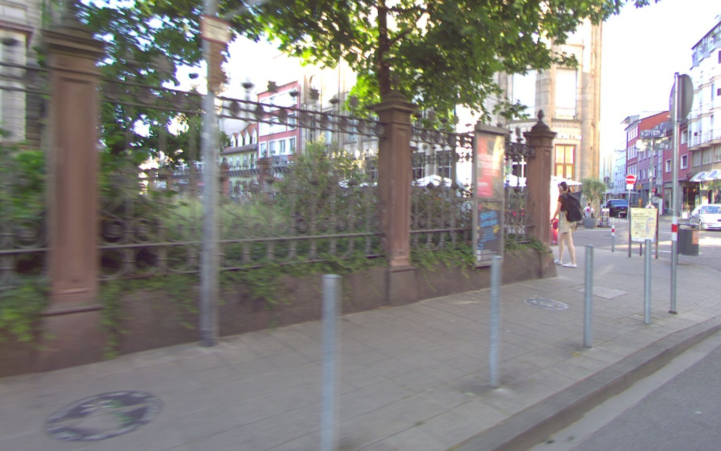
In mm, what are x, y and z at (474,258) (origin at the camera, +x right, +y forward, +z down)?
(1604, 6503, 435)

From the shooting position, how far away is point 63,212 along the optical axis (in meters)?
3.61

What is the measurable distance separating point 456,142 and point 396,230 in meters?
1.69

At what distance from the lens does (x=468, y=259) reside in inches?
259

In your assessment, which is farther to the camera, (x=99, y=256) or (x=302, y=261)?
(x=302, y=261)

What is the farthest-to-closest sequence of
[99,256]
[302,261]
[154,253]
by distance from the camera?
[302,261]
[154,253]
[99,256]

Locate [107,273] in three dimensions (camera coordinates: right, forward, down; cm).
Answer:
(-210, 399, 38)

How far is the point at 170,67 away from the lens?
4.14 meters

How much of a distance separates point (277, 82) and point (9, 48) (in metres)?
2.22

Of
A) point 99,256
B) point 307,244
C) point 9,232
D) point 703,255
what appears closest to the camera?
point 9,232

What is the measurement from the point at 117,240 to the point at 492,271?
4950 millimetres

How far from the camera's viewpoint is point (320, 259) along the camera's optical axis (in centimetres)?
517

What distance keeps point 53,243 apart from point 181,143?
25.2 m

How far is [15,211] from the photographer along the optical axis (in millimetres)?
3686

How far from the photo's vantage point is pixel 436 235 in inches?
265

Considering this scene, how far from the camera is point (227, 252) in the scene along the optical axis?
4.87 metres

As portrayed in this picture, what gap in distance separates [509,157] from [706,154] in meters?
48.8

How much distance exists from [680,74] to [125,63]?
6319 mm

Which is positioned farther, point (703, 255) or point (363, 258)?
point (703, 255)

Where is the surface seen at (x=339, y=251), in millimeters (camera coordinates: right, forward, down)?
(-232, 5339, 285)

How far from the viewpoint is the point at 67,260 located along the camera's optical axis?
3.63 metres

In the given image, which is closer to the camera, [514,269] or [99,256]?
[99,256]

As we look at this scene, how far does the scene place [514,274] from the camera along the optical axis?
7284mm
